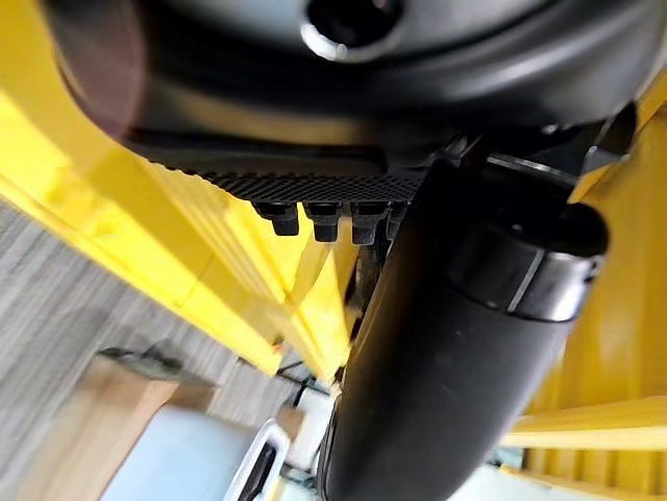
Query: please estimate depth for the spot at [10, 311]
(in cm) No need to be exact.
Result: Approx. 65 centimeters
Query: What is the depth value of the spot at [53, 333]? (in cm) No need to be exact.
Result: Approx. 74 centimeters
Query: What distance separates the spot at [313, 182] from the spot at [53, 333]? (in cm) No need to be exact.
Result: Approx. 97 centimeters
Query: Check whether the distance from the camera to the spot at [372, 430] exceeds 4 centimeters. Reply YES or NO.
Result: YES
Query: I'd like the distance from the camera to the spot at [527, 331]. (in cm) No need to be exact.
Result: Approx. 6 centimeters
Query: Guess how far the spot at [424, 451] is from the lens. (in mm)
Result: Approx. 78 millimeters
